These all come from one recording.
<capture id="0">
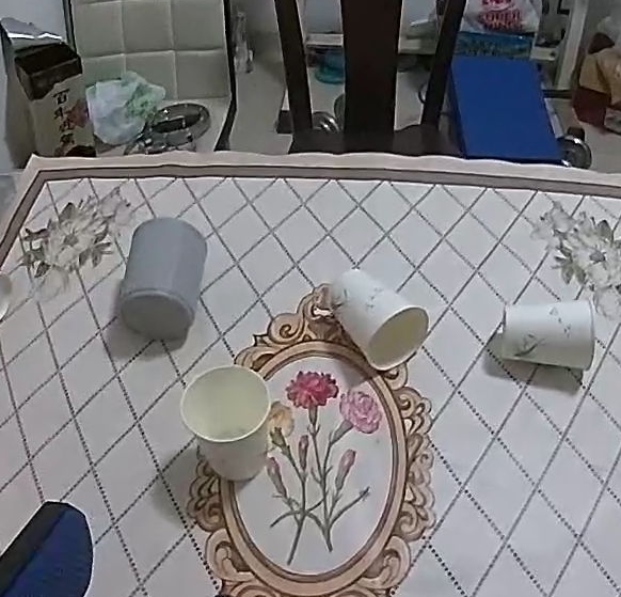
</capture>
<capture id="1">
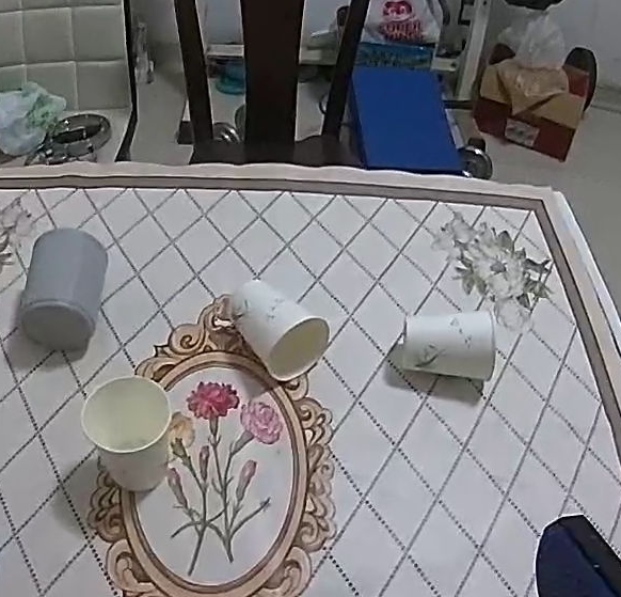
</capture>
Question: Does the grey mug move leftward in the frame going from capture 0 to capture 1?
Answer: Yes.

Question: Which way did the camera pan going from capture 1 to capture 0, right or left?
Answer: Left.

